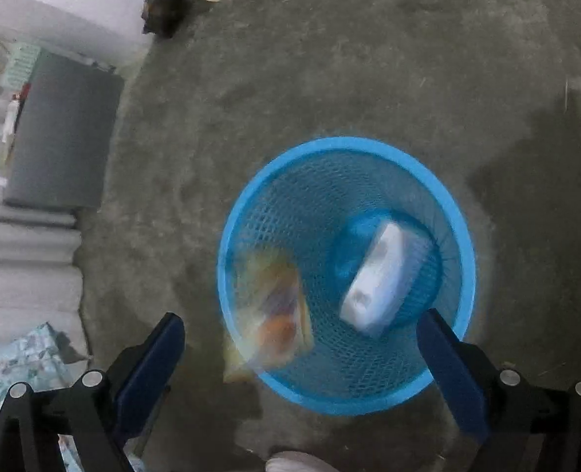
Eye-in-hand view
- Between point (267, 76) and point (243, 239), which is further from where the shot was taken?
- point (267, 76)
- What's the distance to point (211, 185) from the camera position?
- 0.626 m
- Of point (517, 280) and point (253, 63), which sits deeper in the scene?
- point (253, 63)
- If I'm looking through this camera, how far away is point (264, 109)?
- 0.562 m
